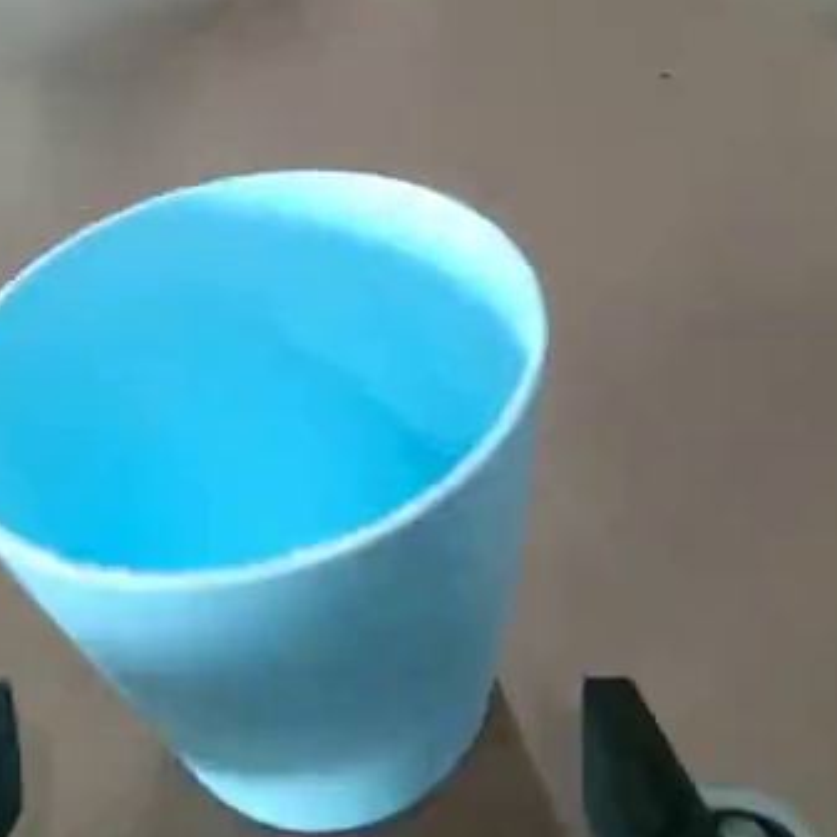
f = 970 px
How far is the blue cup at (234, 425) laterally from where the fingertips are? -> left: 1.3 centimetres
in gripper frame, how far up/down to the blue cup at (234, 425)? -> up: 4.1 centimetres
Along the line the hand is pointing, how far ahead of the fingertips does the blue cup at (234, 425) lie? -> 1.0 centimetres
